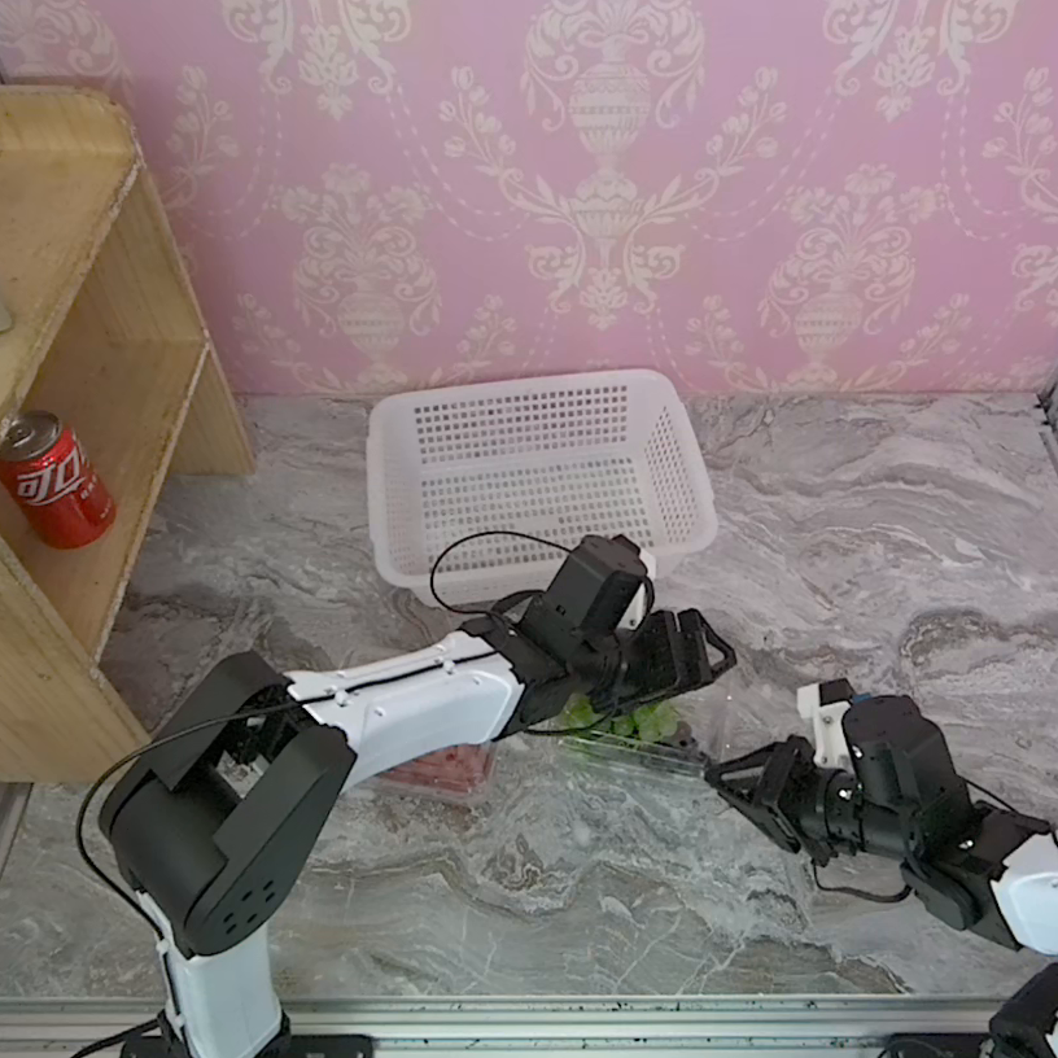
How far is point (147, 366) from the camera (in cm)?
97.3
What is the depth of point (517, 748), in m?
0.94
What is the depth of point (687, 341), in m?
1.19
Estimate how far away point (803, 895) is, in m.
0.85
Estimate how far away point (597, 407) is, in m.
1.13
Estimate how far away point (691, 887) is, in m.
0.85
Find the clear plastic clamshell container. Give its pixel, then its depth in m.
(454, 756), 0.865 m
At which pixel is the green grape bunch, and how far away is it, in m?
(652, 724), 0.894 m
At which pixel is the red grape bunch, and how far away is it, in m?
(460, 766), 0.859 m
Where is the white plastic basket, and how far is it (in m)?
(471, 486), 1.137 m
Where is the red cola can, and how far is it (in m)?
(68, 503), 0.773 m
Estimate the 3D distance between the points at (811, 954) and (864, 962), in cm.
4.4
